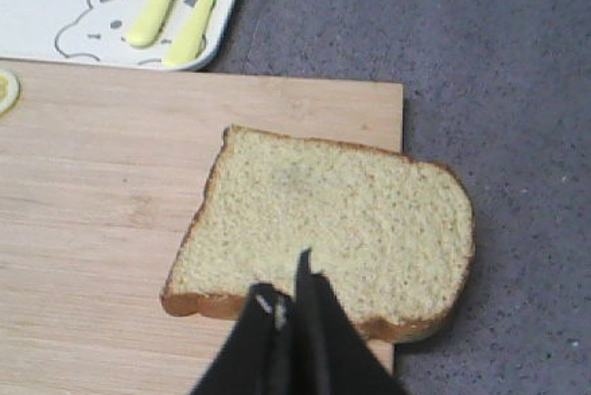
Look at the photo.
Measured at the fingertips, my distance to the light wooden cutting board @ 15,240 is 28.5 cm.
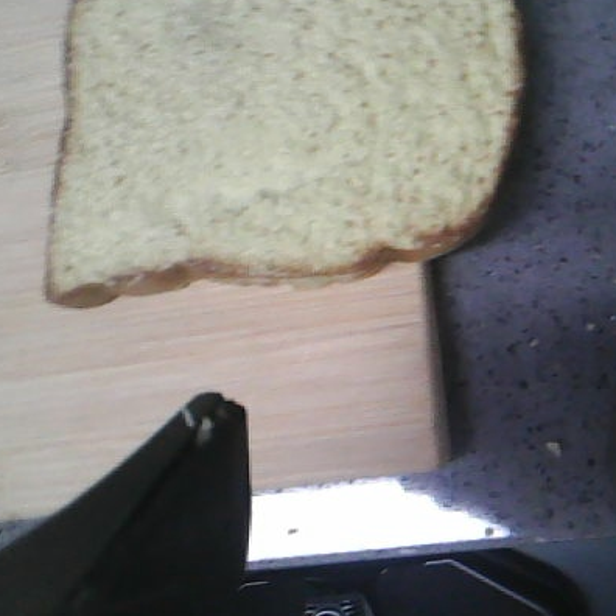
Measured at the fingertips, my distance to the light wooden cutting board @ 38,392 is 17.4 cm.
